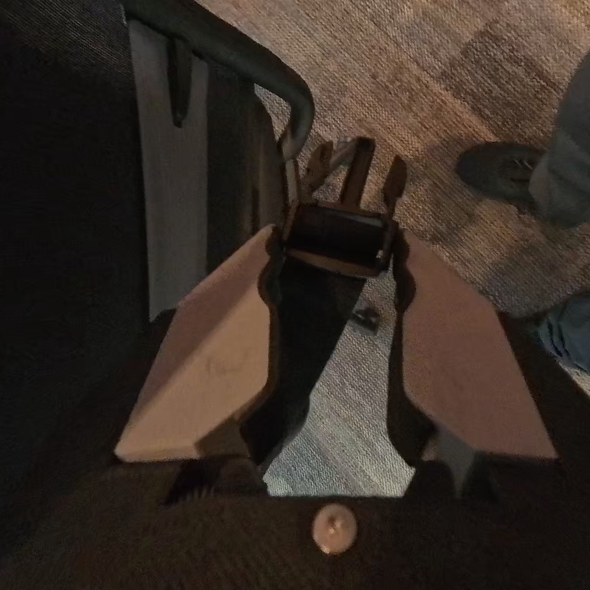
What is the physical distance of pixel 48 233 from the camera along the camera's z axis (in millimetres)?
247

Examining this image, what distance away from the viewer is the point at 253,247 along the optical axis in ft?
0.390

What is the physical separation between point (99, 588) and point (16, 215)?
236mm

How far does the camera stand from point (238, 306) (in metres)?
0.096

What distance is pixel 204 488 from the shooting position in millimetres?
72

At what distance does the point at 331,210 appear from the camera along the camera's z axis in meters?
0.126

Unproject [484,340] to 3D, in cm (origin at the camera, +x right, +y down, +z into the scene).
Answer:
(4.3, 1.0, 8.1)

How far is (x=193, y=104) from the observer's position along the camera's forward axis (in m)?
0.342

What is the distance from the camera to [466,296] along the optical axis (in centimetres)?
9.3

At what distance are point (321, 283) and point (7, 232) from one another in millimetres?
195

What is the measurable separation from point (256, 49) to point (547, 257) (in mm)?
687

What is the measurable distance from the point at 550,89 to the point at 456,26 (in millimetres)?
234

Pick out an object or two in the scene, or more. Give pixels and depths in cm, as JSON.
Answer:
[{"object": "black webbing strap", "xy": [303, 343], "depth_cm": 13.0}, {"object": "dark office chair", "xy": [37, 111], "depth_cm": 23.1}, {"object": "curved armrest", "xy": [269, 72], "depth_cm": 39.4}]

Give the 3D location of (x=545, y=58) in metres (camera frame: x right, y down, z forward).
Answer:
(0.503, -0.477, 0.657)

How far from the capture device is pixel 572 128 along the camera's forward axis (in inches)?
12.77
